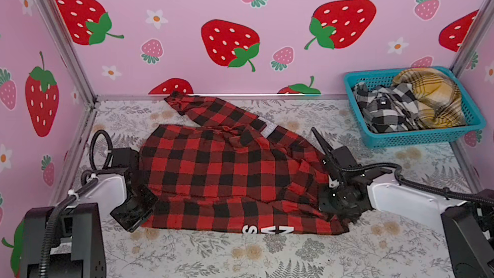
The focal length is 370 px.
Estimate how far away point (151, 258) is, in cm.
89.4
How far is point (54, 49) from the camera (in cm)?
106.6
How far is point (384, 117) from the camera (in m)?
1.055
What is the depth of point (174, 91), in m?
1.250
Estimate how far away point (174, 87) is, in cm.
124.9
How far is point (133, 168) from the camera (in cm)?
81.1
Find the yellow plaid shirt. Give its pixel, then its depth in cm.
(439, 101), 108.9 cm
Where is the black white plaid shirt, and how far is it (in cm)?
(395, 107), 107.6 cm
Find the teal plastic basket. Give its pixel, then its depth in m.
(475, 121), 1.054 m
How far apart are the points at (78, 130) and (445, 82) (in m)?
1.156
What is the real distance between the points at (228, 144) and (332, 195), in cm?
37.1
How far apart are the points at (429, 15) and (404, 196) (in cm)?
67.5
